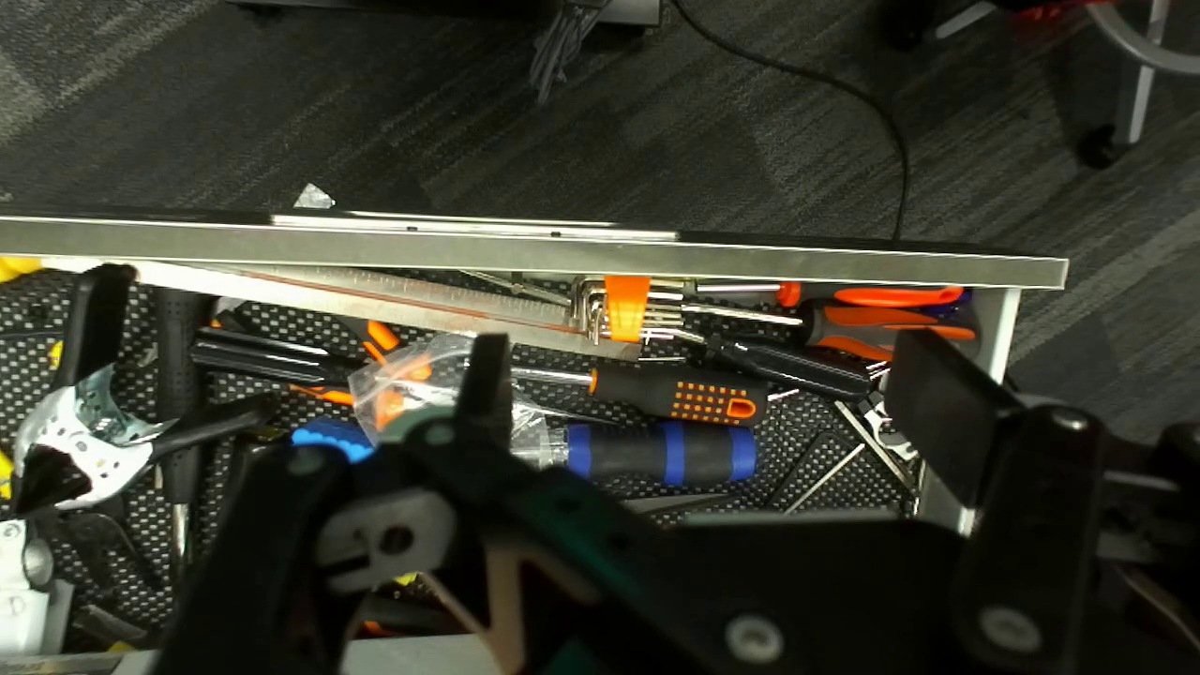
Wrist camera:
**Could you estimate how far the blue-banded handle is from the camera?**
0.408 metres.

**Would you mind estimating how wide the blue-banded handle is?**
0.037 metres.

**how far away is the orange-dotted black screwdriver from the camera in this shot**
0.402 metres.

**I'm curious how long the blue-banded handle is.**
0.115 metres.

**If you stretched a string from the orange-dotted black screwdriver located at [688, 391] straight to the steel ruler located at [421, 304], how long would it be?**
0.160 metres.

